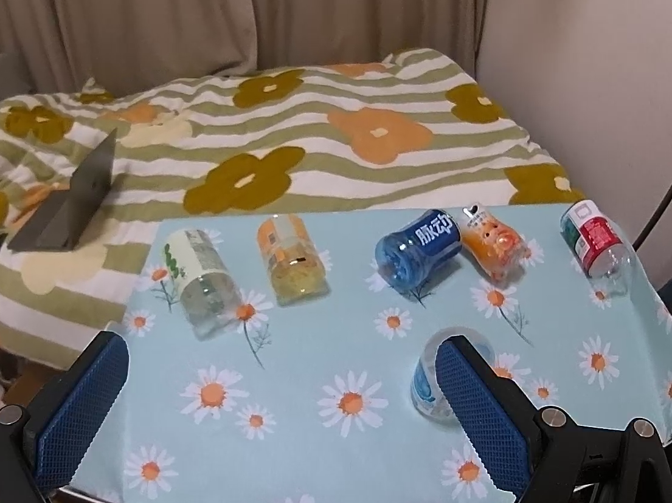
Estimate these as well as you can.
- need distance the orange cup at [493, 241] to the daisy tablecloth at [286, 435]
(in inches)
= 11.7
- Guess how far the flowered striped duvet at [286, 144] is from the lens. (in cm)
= 94.8
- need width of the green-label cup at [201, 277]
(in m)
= 0.058
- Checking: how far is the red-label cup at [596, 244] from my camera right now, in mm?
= 348
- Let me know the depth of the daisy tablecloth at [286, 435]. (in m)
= 0.300
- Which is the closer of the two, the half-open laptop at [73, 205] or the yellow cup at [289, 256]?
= yellow cup
